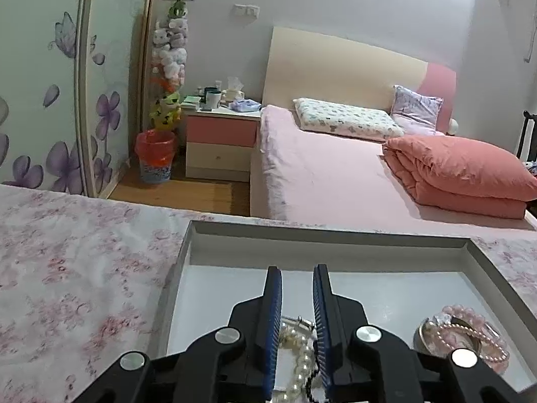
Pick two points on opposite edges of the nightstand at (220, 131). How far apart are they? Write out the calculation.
Actual span: about 47.1 cm
Edges: (217, 179), (222, 106)
Span in pixels = sqrt((222 - 217)^2 + (179 - 106)^2) = 73 px
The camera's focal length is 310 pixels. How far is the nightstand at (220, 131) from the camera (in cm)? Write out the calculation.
Distance from the camera = focal length * actual span / span in pixels = 310 * 47.1 / 73 = 200.0 cm
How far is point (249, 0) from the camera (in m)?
1.787
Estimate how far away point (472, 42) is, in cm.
208.6
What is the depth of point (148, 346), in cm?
18.8
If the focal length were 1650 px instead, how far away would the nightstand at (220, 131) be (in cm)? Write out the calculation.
Distance from the camera = focal length * actual span / span in pixels = 1650 * 47.1 / 73 = 1064.6 cm
